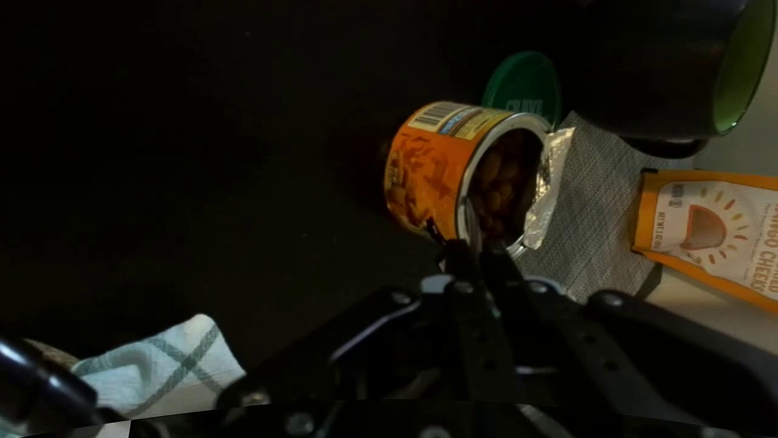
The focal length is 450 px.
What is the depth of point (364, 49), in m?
0.23
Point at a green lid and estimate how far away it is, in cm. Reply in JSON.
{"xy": [523, 89], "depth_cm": 30.7}
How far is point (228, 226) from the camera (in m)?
0.21
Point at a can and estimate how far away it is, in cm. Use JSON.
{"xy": [450, 134], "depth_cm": 21.1}
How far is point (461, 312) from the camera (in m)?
0.11
